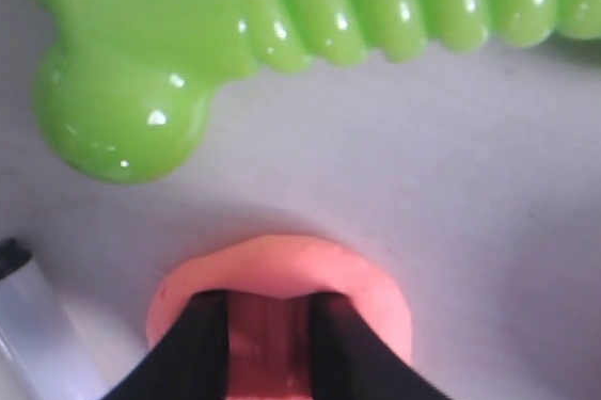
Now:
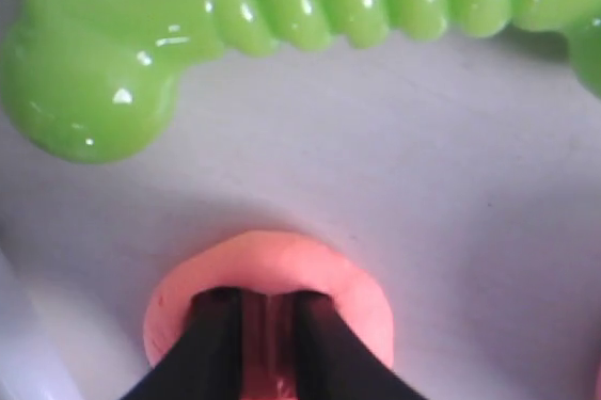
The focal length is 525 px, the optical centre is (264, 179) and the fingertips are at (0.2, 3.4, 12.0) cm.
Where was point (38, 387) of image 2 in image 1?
[68, 388]
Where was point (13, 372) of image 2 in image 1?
[44, 375]
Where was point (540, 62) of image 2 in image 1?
[589, 69]
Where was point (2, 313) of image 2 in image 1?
[39, 325]
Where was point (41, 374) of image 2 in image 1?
[71, 375]
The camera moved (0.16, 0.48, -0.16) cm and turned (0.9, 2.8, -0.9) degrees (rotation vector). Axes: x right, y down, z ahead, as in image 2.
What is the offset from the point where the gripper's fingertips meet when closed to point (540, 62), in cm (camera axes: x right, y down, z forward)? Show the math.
Same point in image 1: (589, 69)
Lens distortion: small
Without the rotation = (589, 69) rotated by (-0.9, -2.8, 0.9) degrees = (555, 85)
Shift in y = 85 - 62 = 23 px
Pixels from centre = 85 - 179 = -94 px
Depth = (focal length * move down - pixels from centre * move ahead) / shift = (525 * 0.48 - (-94) * (-0.16)) / 23 = (252 - 15.04) / 23 = 236.96 / 23 = 10.3 cm
Right of the camera = (x - centre x) * depth / focal length = (540 - 264) * 10.3 / 525 = 5.4 cm
Down from the camera = (y - centre y) * depth / focal length = (62 - 179) * 10.3 / 525 = -2.3 cm
Offset = (right, down, depth) - fingertips = (5.4, -2.3, 10.3) - (0.2, 3.4, 12.0) = (5.2, -5.7, -1.7) cm
Would the fingertips close on that exact spot? no
